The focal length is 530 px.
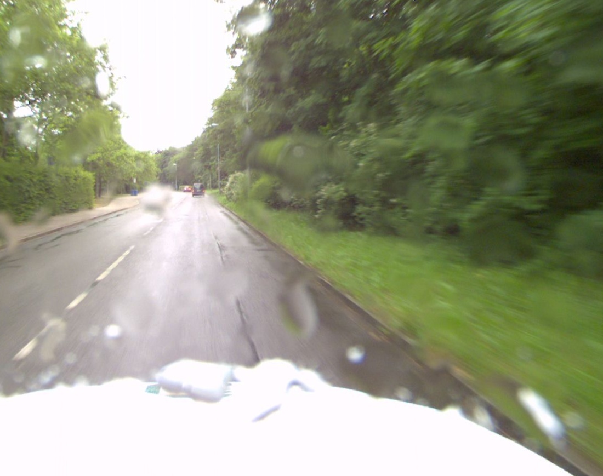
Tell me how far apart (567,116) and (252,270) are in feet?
16.9

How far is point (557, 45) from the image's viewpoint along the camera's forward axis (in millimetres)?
5260

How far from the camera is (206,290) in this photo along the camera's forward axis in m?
7.62

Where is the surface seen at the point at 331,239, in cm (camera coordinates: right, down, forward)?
(47, 0, 1128)

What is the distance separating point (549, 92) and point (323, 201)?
7831 mm

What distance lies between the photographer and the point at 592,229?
20.9ft

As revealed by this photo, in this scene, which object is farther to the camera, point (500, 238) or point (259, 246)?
point (259, 246)

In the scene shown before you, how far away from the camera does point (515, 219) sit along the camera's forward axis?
309 inches

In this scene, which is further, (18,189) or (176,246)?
(18,189)

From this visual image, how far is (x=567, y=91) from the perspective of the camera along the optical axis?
6.91 meters

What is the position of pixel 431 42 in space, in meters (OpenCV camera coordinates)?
(2.28, -3.58, 10.31)

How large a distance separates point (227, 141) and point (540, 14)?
173ft

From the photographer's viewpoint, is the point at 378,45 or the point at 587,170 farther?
the point at 378,45

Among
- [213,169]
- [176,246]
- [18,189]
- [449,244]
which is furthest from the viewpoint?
[213,169]

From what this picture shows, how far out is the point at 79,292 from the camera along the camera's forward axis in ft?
23.6

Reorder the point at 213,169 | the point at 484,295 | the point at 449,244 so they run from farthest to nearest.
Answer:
1. the point at 213,169
2. the point at 449,244
3. the point at 484,295

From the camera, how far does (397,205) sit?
35.1ft

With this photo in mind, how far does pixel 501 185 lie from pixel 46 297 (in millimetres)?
6009

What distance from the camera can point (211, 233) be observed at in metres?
16.6

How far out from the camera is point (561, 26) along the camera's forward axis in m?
5.29

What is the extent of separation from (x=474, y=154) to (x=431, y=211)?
100 cm

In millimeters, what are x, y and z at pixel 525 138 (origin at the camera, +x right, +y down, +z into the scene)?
(2561, -1206, 7050)

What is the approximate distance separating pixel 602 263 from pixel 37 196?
21.3 metres
